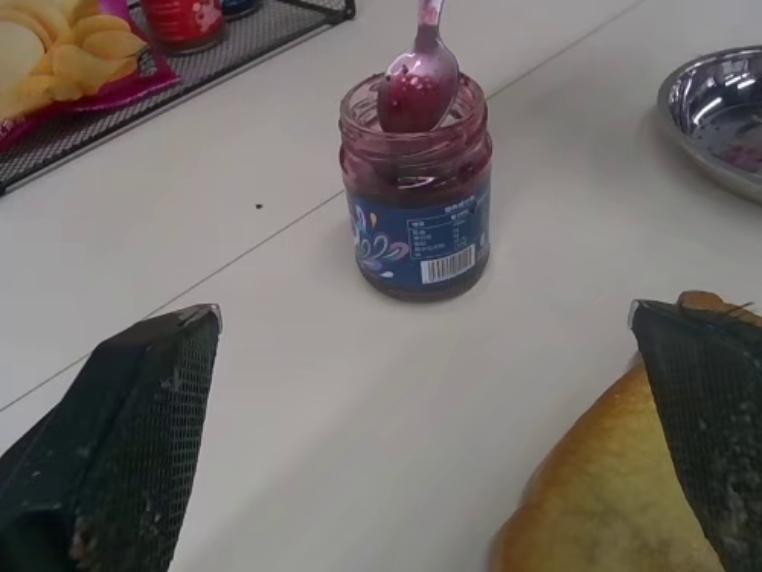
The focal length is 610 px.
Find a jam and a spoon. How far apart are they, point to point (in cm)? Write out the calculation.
Jam: pixel (416, 186), depth ≈ 21.0 cm
Spoon: pixel (419, 84), depth ≈ 20.4 cm
Offset in the image plane ≈ 3.4 cm
Depth offset = 21.0 - 20.4 = 0.6 cm
Straight-line distance = √(offset in the image plane² + depth offset²) = √(3.4² + 0.6²) = 3.5 cm
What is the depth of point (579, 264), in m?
0.260
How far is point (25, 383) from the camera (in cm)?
24.4
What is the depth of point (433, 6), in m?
0.203
